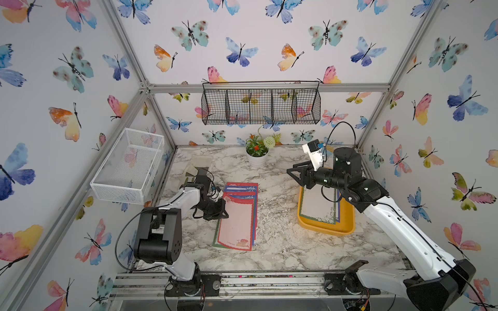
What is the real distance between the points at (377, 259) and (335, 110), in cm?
75.1
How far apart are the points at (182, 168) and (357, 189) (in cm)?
93.1
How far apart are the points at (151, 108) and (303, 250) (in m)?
1.015
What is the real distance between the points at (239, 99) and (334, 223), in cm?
75.1
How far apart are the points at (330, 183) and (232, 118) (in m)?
0.711
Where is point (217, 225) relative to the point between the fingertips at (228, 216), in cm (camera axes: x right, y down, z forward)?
-5.1, 4.1, 0.7
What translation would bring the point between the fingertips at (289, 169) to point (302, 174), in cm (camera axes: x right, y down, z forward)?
2.7, 1.5, -7.6
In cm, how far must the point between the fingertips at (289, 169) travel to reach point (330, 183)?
14.9
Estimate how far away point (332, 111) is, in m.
1.091
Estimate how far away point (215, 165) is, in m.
1.141
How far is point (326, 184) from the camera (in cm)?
59.6
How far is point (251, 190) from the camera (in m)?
1.032
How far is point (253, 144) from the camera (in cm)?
100.6
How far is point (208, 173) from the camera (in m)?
1.103
